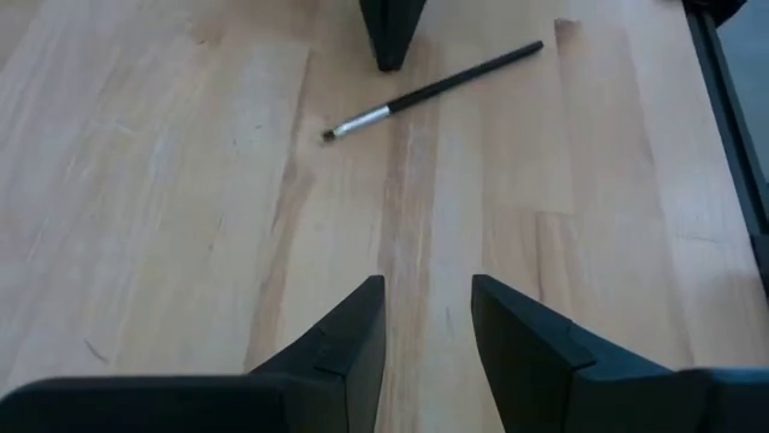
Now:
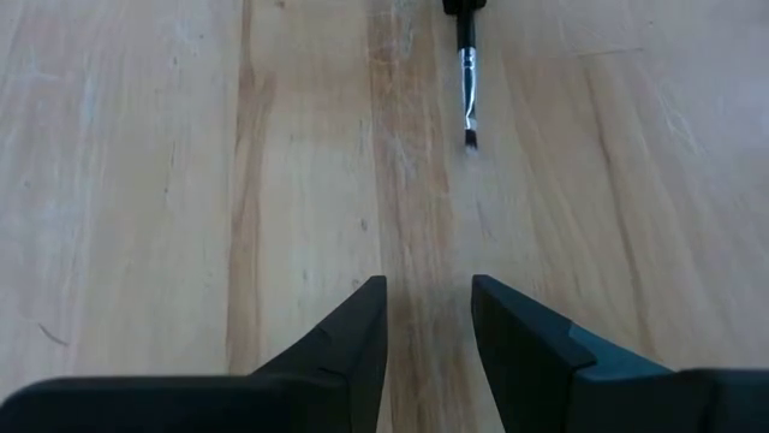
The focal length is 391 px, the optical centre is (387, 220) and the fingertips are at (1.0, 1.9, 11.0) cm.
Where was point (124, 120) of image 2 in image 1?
[184, 182]
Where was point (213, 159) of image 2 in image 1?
[253, 231]
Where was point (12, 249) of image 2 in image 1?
[72, 270]
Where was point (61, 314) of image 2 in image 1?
[106, 333]
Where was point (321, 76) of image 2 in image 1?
[348, 182]
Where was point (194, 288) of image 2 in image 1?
[222, 328]
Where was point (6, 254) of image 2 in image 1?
[65, 274]
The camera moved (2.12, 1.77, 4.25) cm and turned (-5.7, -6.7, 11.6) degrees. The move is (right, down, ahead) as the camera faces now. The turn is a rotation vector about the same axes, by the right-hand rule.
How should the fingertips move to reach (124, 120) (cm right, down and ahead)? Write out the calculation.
In image 1: (184, 182)
Lens distortion: small
Corrected for the turn = (184, 182) rotated by (5.7, 6.7, -11.6) degrees = (230, 181)
Shift in x = 230 − 124 = 106 px
Pixels from centre = 230 − 387 = -157 px
Depth = (focal length × move right − pixels from centre × move ahead) / shift = (391 × 2.12 − (-157) × 4.25) / 106 = (828.92 − (-667.25)) / 106 = 1496.17 / 106 = 14.1 cm
Right of the camera ≈ -9.6 cm
Down from the camera ≈ -3.7 cm
Offset = (right, down, depth) − fingertips = (-9.6, -3.7, 14.1) − (1.0, 1.9, 11.0) = (-10.6, -5.6, 3.1) cm
Would closing now pinch that exact spot? no
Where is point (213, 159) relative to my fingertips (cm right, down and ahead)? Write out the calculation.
In image 1: (253, 231)
Lens distortion: small
Corrected for the turn = (253, 231) rotated by (5.7, 6.7, -11.6) degrees = (303, 214)
Shift in x = 303 − 213 = 90 px
Pixels from centre = 303 − 387 = -84 px
Depth = (focal length × move right − pixels from centre × move ahead) / shift = (391 × 2.12 − (-84) × 4.25) / 90 = (828.92 − (-357)) / 90 = 1185.92 / 90 = 13.2 cm
Right of the camera = (x − centre x) × depth / focal length = (213 − 387) × 13.2 / 391 = -5.9 cm
Down from the camera = (y − centre y) × depth / focal length = (159 − 220) × 13.2 / 391 = -2.1 cm
Offset = (right, down, depth) − fingertips = (-5.9, -2.1, 13.2) − (1.0, 1.9, 11.0) = (-6.9, -4.0, 2.2) cm
Would closing now pinch that exact spot? no
